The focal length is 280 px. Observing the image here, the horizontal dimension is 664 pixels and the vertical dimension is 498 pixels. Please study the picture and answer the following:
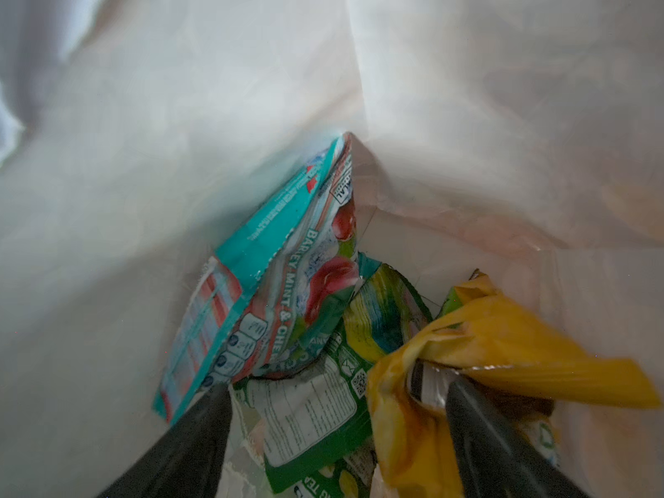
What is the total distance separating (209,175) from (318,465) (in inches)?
6.17

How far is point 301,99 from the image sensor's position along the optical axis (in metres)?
0.093

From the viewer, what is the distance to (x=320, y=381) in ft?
0.553

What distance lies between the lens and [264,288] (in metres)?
0.126

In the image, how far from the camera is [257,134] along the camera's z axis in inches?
3.75

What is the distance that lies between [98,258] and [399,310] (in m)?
0.173

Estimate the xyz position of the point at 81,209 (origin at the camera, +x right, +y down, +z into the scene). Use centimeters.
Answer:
(-6.2, -0.9, 7.0)

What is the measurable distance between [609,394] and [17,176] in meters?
0.160

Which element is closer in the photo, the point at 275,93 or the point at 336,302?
the point at 275,93

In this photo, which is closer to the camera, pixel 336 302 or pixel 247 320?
pixel 247 320

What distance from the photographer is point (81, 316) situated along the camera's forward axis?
0.280 feet

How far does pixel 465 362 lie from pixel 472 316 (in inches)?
0.87

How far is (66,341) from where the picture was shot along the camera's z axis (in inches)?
3.28

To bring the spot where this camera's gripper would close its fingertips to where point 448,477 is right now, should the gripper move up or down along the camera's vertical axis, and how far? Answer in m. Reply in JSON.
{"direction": "down", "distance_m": 0.026}

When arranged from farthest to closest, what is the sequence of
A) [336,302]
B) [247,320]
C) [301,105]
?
[336,302]
[247,320]
[301,105]

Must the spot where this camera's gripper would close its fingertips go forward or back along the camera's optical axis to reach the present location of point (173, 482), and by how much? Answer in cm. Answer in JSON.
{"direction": "back", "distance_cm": 3.0}

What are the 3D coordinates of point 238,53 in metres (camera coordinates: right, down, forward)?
(-0.023, -0.046, 0.069)

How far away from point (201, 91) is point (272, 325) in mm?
92

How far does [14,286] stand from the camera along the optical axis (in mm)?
66

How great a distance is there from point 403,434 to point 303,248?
8.1 cm

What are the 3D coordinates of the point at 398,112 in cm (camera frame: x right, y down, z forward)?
(2.6, -5.1, 10.9)

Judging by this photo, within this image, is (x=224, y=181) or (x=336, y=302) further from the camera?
(x=336, y=302)

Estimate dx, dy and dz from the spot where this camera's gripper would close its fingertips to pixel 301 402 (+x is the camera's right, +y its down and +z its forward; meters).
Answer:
(-0.019, 0.037, 0.070)

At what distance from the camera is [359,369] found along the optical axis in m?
0.173

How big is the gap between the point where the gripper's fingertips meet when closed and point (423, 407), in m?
0.040

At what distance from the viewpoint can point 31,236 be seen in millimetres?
64

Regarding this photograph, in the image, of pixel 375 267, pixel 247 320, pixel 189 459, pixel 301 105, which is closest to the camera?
pixel 189 459
